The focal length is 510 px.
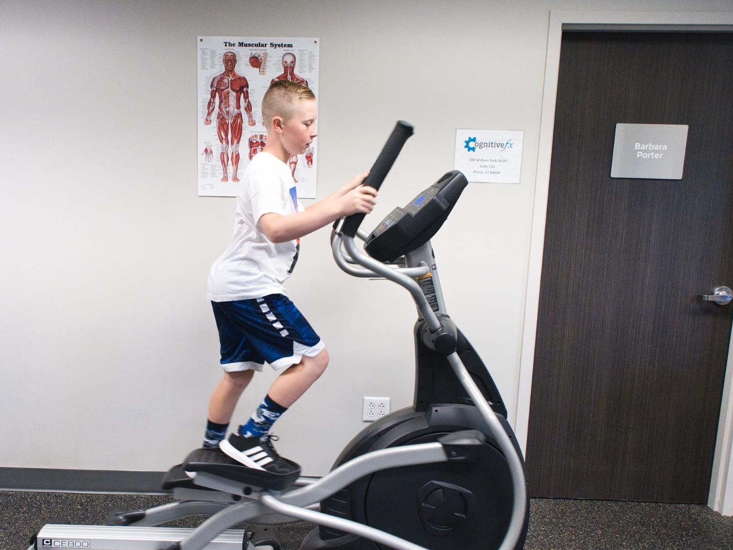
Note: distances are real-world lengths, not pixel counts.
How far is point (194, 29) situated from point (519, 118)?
4.21 feet

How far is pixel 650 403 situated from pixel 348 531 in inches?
59.8

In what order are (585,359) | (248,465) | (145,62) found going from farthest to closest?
(585,359) > (145,62) > (248,465)

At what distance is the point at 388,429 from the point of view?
5.09ft

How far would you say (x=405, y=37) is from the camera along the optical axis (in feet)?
6.55

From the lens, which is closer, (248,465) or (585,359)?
(248,465)

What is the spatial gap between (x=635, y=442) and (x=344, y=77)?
1936mm

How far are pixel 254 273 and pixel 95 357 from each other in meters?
0.94

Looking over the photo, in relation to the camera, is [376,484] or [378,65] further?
[378,65]

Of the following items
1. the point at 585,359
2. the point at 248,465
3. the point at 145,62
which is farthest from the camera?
the point at 585,359

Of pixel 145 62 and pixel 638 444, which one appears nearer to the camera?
pixel 145 62

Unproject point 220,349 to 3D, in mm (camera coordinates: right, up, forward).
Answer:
(-528, -269, 1774)

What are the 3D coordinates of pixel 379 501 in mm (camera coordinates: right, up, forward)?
(35, -691, 1526)

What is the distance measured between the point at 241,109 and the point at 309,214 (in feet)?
2.57

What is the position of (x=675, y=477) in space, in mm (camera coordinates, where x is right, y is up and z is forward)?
(1308, -871, 2310)

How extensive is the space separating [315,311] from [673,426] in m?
1.60

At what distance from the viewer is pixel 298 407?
208 cm

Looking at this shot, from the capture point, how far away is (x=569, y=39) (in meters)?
2.12

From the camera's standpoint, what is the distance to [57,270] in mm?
1930

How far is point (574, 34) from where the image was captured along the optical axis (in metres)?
2.12

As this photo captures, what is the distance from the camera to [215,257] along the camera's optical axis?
199cm

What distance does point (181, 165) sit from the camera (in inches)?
76.9

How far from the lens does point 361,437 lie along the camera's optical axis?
1.57m
